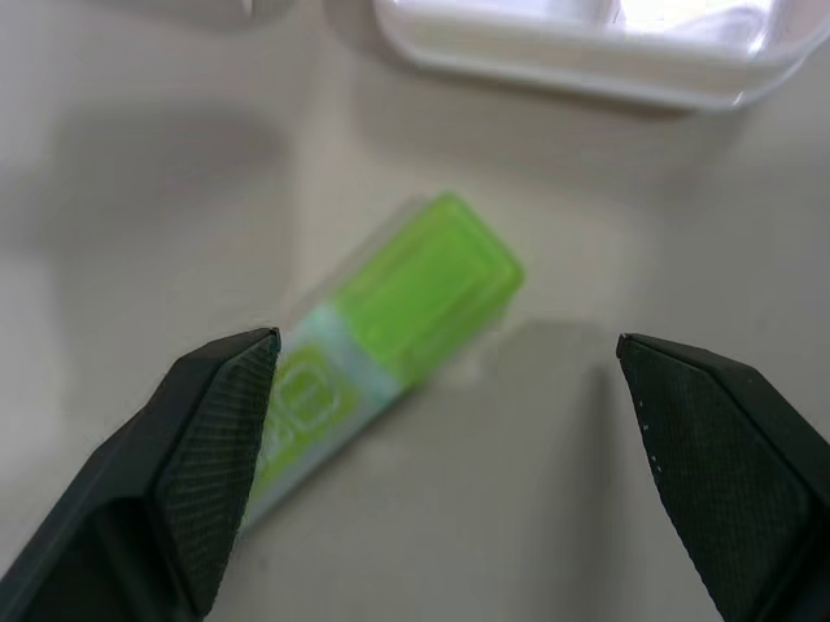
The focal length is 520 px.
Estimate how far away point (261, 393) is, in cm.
9.0
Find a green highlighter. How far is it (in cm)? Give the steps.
Location: (445, 275)
Edge pixels: (309, 314), (389, 405)
Size in pixels = √((389 − 309)² + (405 − 314)²) = 121 px
Real size ≈ 2.7 cm
Depth = focal length × real size / size in pixels = 520 × 2.7 / 121 = 11.6 cm
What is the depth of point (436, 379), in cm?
11.1
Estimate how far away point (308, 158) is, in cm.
12.3
